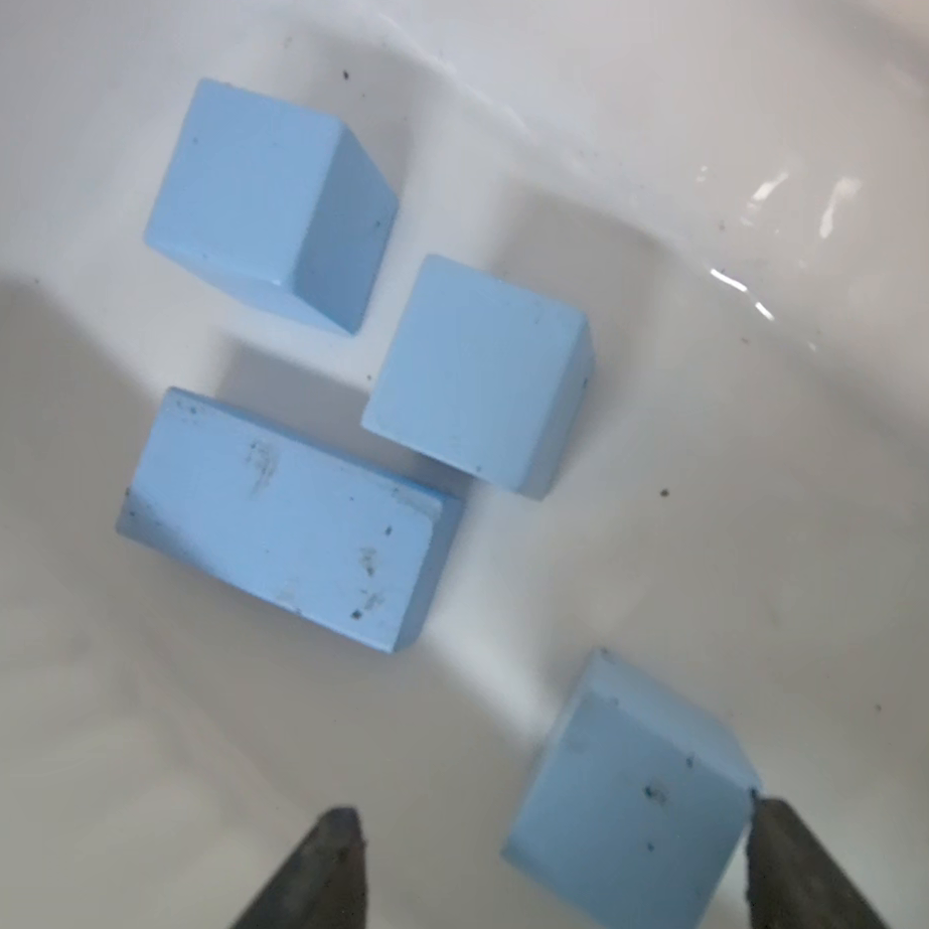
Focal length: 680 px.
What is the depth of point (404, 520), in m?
0.127
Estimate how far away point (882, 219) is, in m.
0.099
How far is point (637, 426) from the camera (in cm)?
13.8
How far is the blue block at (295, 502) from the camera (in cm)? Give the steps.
Real span ≈ 2.9 cm
Edges: (258, 597), (318, 447)
Apparent span = √((318 − 258)² + (597 − 447)²) = 162 px
Depth = focal length × real span ÷ apparent span = 680 × 2.9 ÷ 162 = 12.2 cm
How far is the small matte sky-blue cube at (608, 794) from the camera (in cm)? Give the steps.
Real span ≈ 3.1 cm
Edges: (541, 758), (729, 859)
Apparent span = √((729 − 541)² + (859 − 758)²) = 213 px
Depth = focal length × real span ÷ apparent span = 680 × 3.1 ÷ 213 = 9.9 cm
